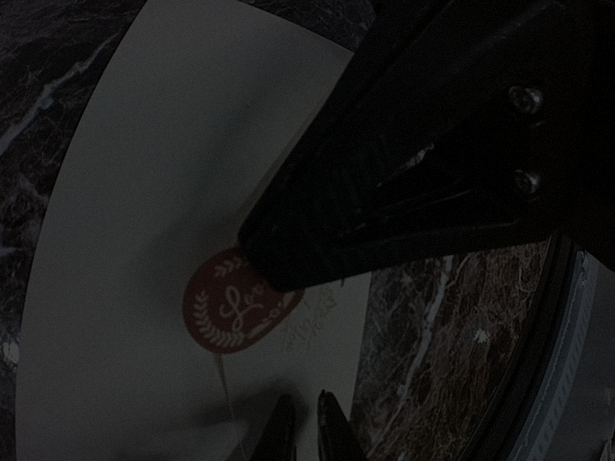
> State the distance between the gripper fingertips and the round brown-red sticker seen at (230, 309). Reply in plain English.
Around 2 inches to the round brown-red sticker seen at (230, 309).
